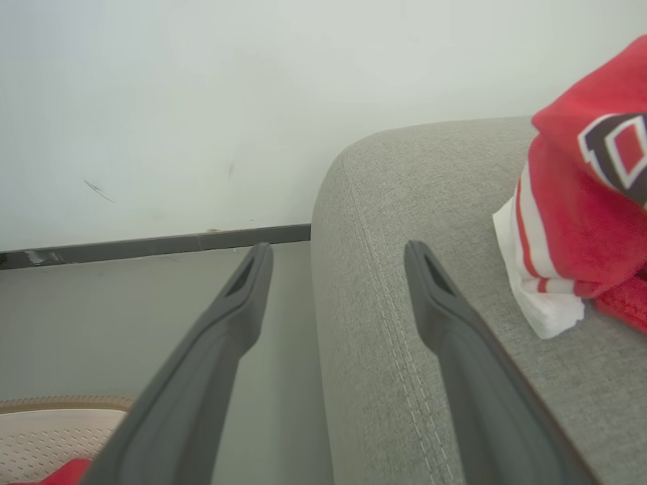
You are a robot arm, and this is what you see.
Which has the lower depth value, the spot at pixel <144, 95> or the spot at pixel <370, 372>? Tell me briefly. The spot at pixel <370, 372> is nearer the lens.
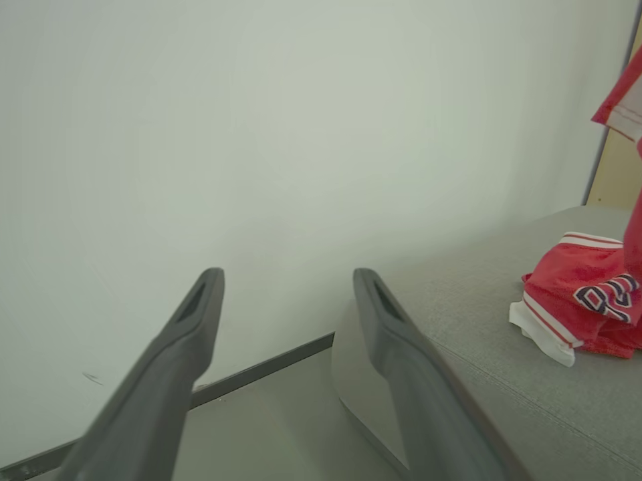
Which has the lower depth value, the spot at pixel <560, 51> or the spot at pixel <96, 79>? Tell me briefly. The spot at pixel <96, 79> is nearer the lens.
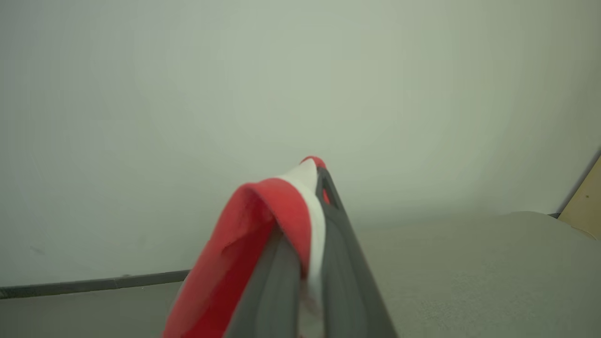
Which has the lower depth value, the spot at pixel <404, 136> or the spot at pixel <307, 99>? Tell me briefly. The spot at pixel <307, 99> is nearer the lens.
